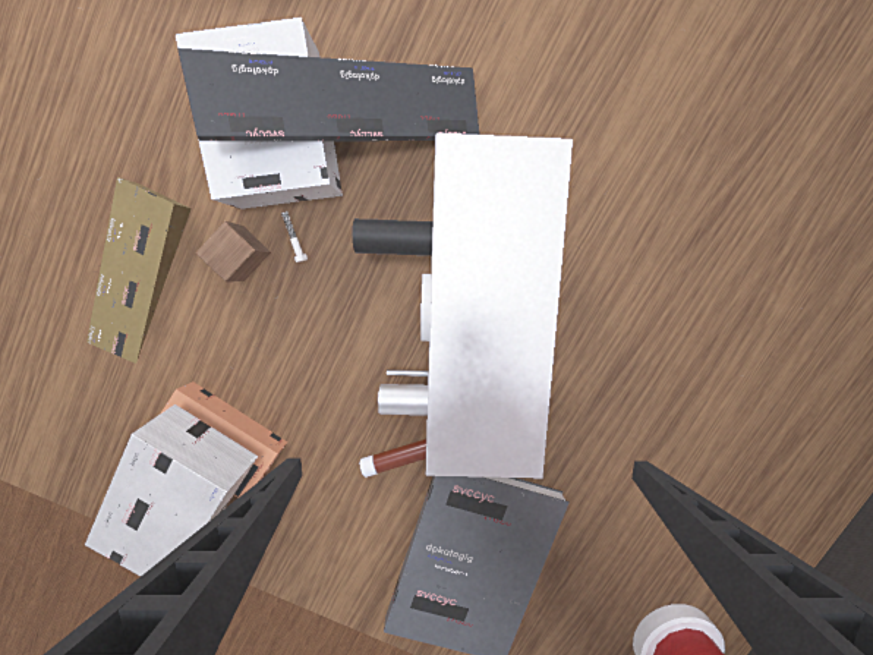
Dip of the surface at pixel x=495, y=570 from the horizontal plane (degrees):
0
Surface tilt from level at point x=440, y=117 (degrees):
21
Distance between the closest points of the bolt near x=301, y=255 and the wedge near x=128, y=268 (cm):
8.0
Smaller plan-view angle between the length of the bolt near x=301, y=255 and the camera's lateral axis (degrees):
73
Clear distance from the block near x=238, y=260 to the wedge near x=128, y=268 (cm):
3.4
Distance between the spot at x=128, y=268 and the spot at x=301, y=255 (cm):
14.8
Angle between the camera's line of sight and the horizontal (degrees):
83
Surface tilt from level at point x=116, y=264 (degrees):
9
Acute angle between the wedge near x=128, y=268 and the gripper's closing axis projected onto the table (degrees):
65
